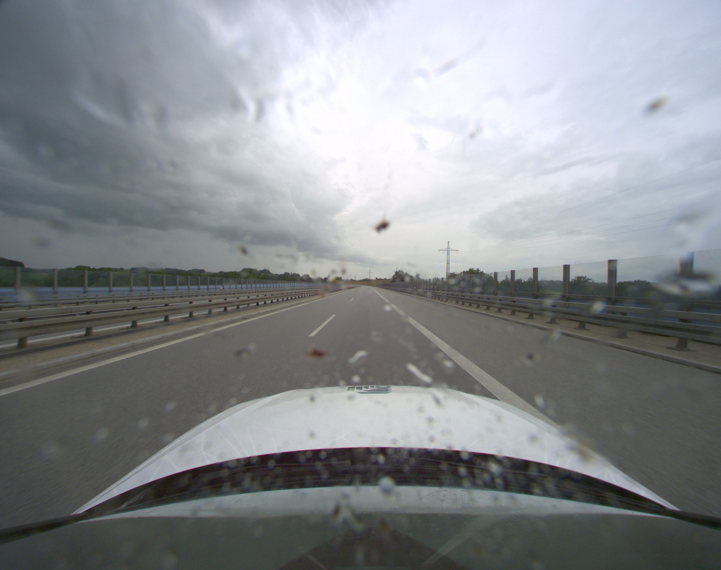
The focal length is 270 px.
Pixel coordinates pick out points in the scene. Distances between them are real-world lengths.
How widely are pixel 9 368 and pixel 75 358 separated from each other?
2.92 ft

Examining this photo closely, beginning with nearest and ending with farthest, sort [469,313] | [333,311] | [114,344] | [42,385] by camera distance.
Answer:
[42,385] < [114,344] < [469,313] < [333,311]

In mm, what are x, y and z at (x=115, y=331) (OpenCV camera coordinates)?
(-7348, 1392, 7924)

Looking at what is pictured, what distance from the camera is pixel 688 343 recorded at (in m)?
6.19

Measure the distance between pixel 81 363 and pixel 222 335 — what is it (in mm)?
3234

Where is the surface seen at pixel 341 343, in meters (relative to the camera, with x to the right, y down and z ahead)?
(-0.64, 1.56, 7.15)

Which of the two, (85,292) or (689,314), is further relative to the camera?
(85,292)

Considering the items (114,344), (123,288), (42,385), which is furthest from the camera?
(123,288)

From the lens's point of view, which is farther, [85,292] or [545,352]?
[85,292]

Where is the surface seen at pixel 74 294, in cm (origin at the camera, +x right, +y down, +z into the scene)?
(-2192, 80, 2029)

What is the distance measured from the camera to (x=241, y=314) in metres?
13.4

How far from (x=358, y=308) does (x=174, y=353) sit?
1253 cm

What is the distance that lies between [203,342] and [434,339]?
254 inches

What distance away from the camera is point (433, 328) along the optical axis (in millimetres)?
9331

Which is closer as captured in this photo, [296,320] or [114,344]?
[114,344]

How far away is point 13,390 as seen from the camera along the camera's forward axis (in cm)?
405

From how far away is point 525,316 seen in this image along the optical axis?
37.9 feet

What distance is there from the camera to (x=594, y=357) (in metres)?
5.48

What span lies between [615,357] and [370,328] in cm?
636

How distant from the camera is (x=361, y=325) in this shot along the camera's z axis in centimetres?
1028

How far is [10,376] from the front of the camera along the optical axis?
4588mm

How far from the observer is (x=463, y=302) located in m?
19.1

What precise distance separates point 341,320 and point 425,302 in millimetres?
13108
